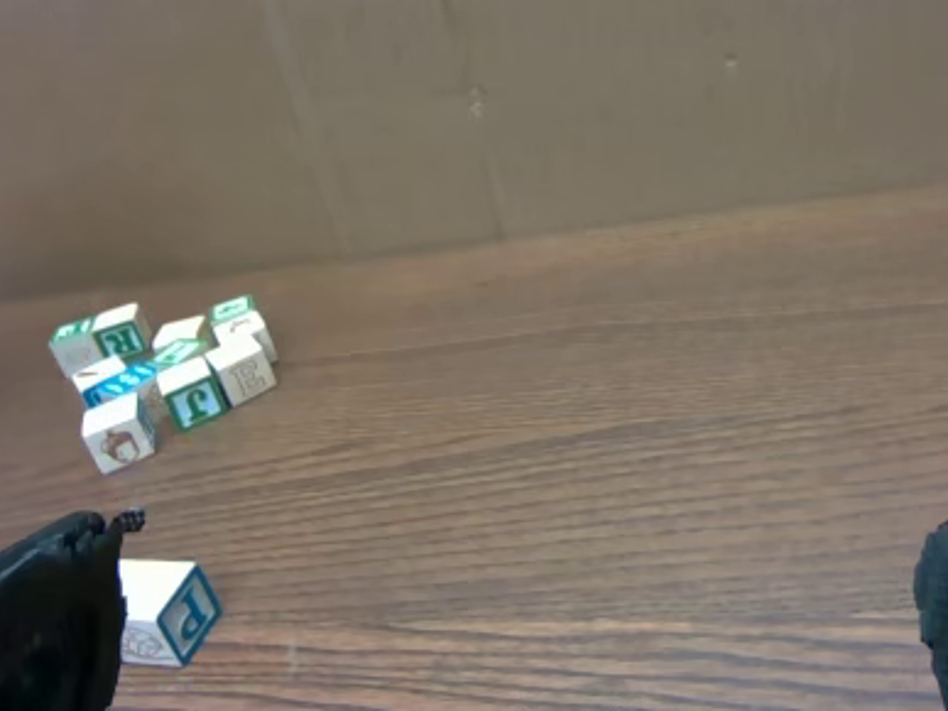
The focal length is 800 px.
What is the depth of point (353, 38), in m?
0.604
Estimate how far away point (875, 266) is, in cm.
49.6
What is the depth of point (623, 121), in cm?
59.7
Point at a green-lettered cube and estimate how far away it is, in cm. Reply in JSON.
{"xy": [189, 383], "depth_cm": 48.0}
